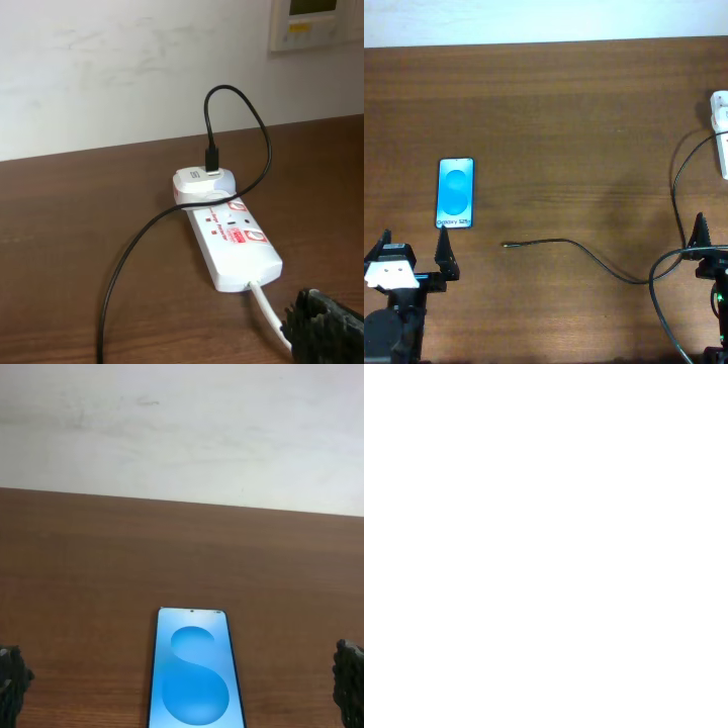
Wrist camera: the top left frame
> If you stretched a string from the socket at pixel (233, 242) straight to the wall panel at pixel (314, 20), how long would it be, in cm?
about 45.3 cm
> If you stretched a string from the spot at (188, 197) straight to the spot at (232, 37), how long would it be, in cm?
about 34.0 cm
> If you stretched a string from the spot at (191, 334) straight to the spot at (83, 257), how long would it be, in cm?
about 14.9 cm
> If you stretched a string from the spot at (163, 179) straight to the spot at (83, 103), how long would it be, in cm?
about 20.7 cm
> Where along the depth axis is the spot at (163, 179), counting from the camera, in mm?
about 507 mm
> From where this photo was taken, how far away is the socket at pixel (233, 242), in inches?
about 13.3 in
